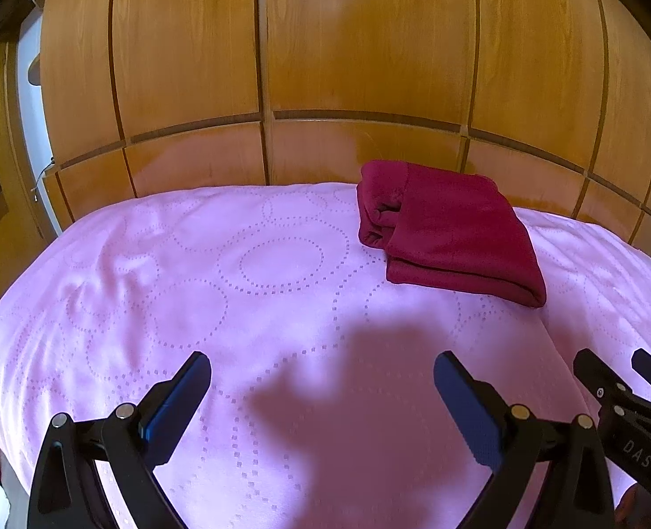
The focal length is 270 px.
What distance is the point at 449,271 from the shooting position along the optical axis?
10.32 inches

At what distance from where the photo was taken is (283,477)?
13.9 cm

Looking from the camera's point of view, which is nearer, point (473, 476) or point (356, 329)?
point (473, 476)

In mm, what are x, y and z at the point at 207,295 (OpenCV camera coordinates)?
(-130, 33, 278)

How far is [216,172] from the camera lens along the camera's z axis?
0.54 metres

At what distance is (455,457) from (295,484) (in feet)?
0.38

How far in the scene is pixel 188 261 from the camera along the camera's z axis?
1.065 ft

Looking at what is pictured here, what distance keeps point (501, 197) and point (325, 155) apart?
13.20 inches

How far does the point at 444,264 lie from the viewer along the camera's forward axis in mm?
254

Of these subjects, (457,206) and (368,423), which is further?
(457,206)

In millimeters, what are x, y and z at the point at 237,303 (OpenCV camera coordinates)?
(-91, 39, 270)

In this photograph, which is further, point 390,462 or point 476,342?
point 476,342

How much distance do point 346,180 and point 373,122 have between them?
135 mm

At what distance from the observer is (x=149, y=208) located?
1.447ft

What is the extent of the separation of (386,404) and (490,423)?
139mm

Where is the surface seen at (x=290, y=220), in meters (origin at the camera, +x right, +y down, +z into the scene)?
(-0.052, -0.065, 0.395)

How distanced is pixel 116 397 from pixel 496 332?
372 millimetres

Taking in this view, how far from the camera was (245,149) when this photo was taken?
51.1 centimetres

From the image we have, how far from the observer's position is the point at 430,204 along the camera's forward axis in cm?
31.9

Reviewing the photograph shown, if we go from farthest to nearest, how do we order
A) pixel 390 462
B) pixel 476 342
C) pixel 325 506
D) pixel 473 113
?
pixel 473 113, pixel 476 342, pixel 390 462, pixel 325 506

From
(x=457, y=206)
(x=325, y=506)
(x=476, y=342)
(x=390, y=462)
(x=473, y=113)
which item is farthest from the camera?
(x=473, y=113)

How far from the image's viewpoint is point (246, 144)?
50.4 centimetres

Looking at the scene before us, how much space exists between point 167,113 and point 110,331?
475 millimetres
